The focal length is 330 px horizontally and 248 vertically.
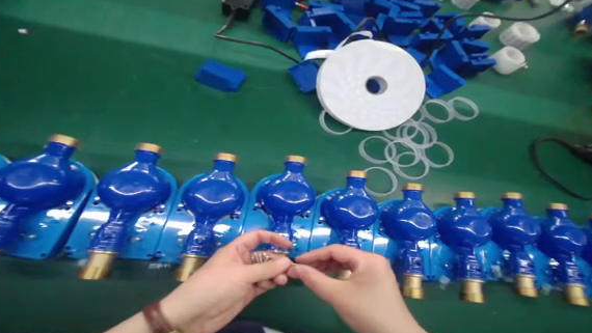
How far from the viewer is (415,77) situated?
57.1 cm

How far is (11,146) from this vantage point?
0.445m

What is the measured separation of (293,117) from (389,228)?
29.0 cm

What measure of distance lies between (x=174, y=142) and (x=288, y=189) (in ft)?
0.700

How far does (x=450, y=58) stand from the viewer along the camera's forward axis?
70.6cm

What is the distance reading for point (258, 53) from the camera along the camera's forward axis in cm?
59.6

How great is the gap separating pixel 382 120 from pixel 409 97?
0.077 meters

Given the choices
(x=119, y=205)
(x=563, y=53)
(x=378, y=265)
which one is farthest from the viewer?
(x=563, y=53)

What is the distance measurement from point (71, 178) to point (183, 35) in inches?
15.35

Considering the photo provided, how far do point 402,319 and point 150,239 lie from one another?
11.32 inches

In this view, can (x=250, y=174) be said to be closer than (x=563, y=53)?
Yes

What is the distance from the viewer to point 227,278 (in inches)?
10.87

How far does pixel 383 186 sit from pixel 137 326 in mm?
432

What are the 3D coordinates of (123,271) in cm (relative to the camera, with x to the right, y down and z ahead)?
(-24.1, 19.6, 48.5)

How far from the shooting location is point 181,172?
1.611 ft

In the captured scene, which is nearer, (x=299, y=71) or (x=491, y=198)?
(x=299, y=71)

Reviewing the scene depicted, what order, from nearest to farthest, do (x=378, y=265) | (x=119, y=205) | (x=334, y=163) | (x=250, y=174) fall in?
(x=378, y=265)
(x=119, y=205)
(x=250, y=174)
(x=334, y=163)

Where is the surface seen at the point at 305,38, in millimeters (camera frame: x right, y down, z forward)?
(18, -332, 623)

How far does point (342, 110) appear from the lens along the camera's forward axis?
21.82 inches

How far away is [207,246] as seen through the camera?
37.6 centimetres

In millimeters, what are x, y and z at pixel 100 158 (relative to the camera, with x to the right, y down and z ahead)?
(-268, -15, 466)

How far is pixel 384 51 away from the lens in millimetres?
557
